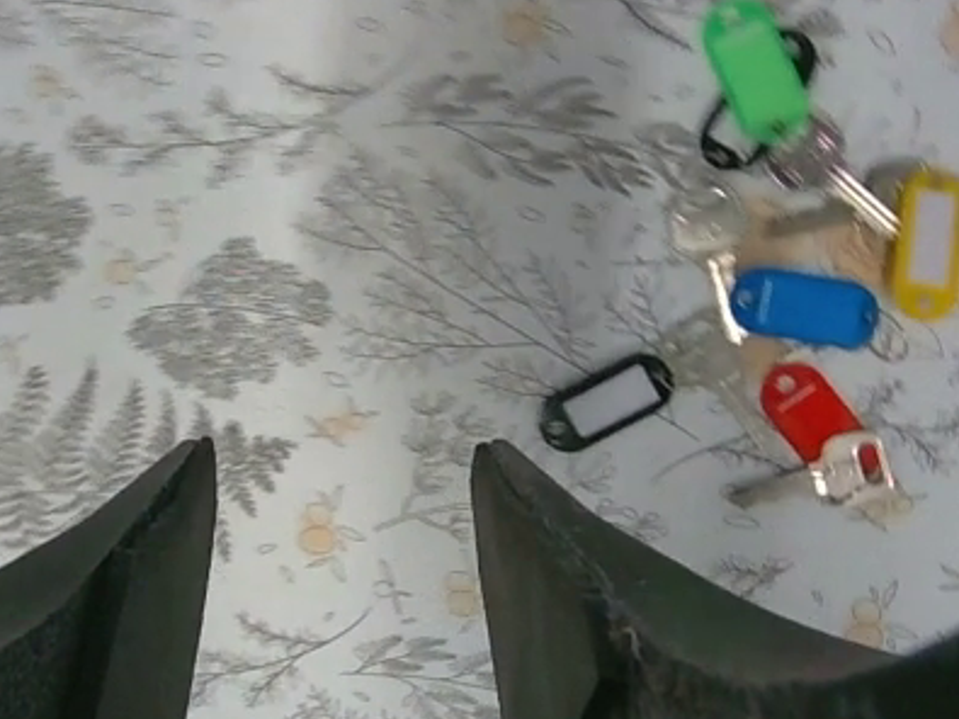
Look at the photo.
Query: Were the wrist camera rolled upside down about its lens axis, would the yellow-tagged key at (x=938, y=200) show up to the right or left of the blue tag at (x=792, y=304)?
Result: left
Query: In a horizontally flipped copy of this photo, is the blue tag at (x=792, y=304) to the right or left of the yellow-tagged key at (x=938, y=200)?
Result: right
